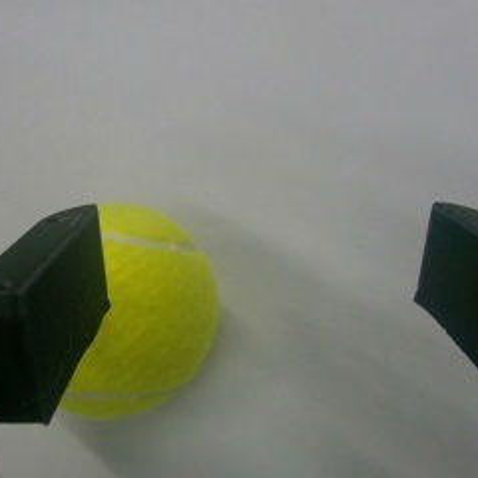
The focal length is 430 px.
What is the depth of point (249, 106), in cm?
21.6
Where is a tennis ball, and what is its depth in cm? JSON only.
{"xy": [146, 353], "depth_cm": 11.6}
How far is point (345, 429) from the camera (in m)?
0.135
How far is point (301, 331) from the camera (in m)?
0.154
